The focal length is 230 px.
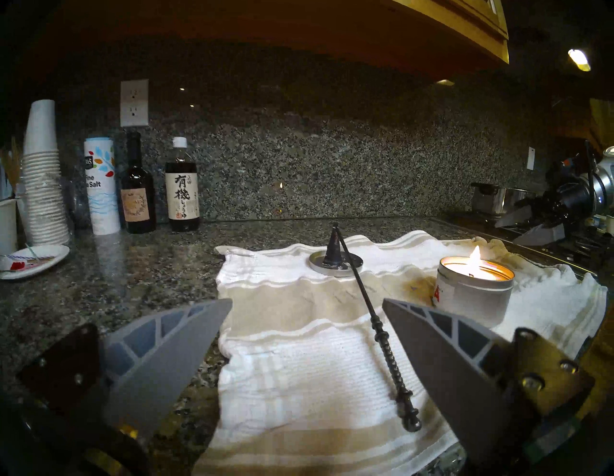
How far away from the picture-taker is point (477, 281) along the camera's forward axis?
0.202m

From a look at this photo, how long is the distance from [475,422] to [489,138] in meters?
1.144

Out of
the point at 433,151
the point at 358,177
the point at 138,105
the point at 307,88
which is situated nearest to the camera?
the point at 138,105

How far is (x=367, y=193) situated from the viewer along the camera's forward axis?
72.6 centimetres

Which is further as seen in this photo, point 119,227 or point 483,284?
point 119,227

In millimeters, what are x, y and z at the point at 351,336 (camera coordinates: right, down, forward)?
(40, 86, 198)

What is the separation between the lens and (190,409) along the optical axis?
12.9cm

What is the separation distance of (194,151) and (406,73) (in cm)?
65.6

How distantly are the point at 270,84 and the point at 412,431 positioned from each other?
2.230 ft

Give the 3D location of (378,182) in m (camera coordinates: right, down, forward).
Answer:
(0.230, -0.172, 0.727)

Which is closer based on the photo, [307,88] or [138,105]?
[138,105]

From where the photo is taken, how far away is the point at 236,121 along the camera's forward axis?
55.5cm

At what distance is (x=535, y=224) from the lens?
374 mm

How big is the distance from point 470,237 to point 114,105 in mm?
941

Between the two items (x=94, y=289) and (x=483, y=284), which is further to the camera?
(x=94, y=289)

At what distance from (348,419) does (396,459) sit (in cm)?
3.5

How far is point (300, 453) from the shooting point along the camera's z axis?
0.101 metres

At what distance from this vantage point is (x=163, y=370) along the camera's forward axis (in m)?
0.065

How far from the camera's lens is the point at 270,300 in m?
0.253

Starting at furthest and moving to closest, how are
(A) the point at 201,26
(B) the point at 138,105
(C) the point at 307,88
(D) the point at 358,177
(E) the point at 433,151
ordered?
(E) the point at 433,151, (D) the point at 358,177, (C) the point at 307,88, (B) the point at 138,105, (A) the point at 201,26

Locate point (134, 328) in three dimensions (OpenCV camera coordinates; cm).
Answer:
(-5.5, 2.9, 6.7)

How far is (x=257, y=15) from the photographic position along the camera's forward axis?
399 mm

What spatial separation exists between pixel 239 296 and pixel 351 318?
0.412 feet
